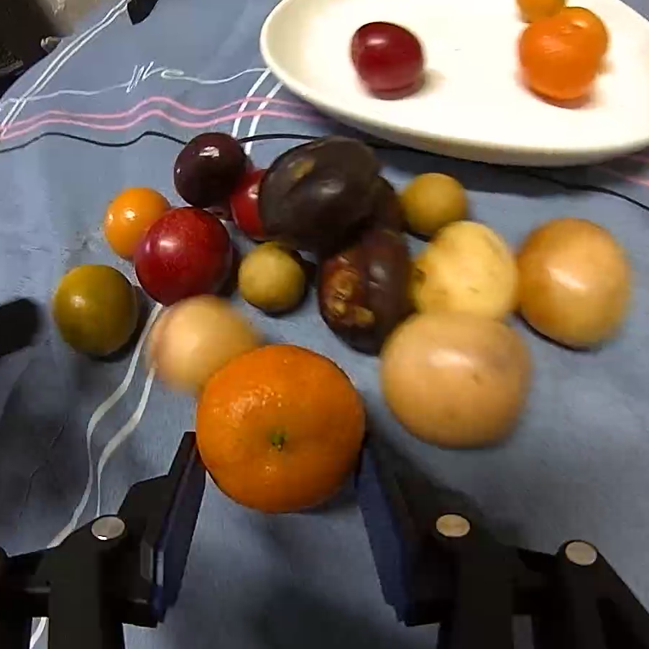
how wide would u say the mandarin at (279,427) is 1.7 inches
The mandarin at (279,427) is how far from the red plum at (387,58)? 7.1 inches
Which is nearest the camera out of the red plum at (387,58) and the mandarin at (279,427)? The mandarin
